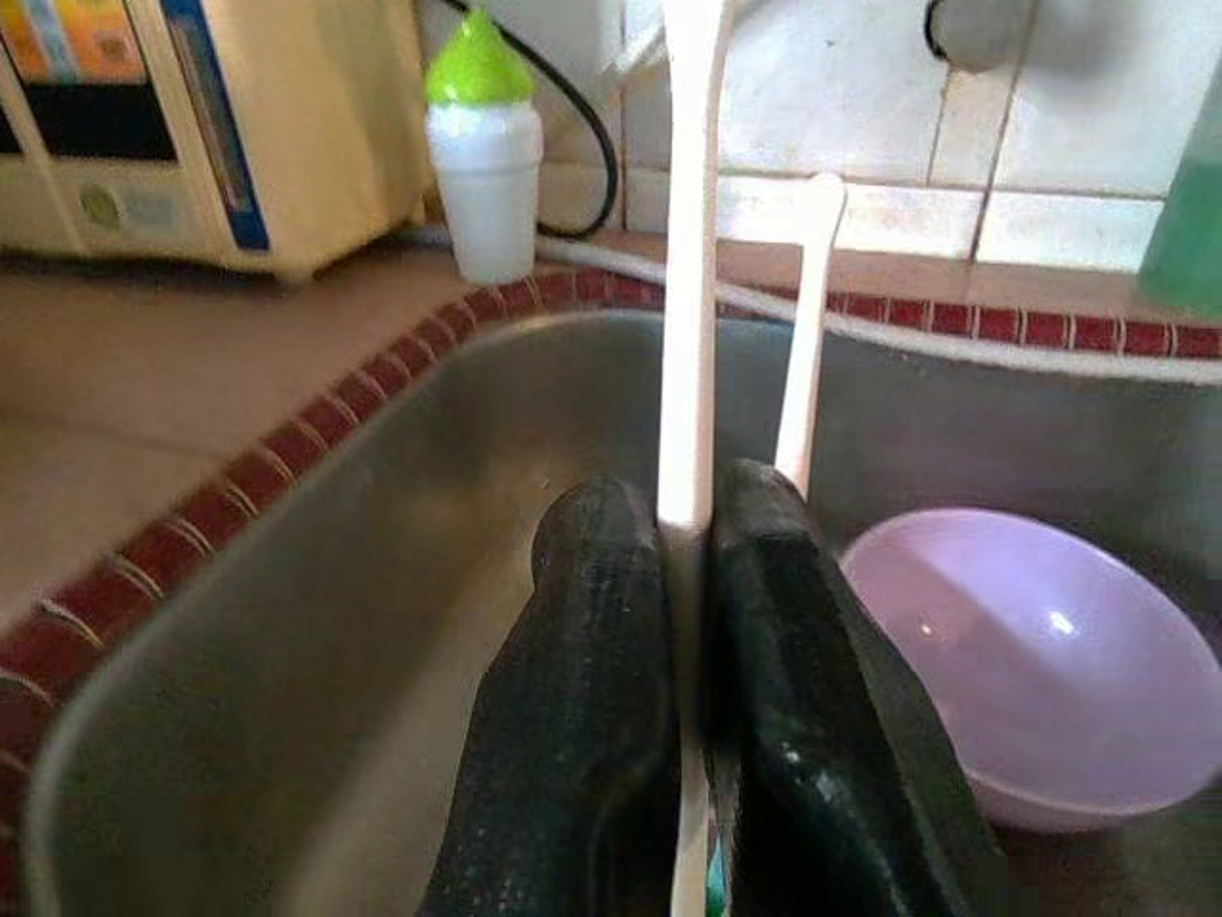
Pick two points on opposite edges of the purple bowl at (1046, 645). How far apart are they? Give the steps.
True size ~ 13.9 cm
Opposite edges: (966, 509), (1146, 813)
Apparent size = sqrt((1146 - 966)**2 + (813 - 509)**2) = 353 px
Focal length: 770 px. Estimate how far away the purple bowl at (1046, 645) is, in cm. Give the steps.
Distance = focal length * true size / apparent size = 770 * 13.9 / 353 = 30.3 cm
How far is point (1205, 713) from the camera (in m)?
0.282
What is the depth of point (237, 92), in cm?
30.5
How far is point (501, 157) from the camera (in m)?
0.350
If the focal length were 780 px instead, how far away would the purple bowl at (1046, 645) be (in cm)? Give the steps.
Distance = focal length * true size / apparent size = 780 * 13.9 / 353 = 30.7 cm
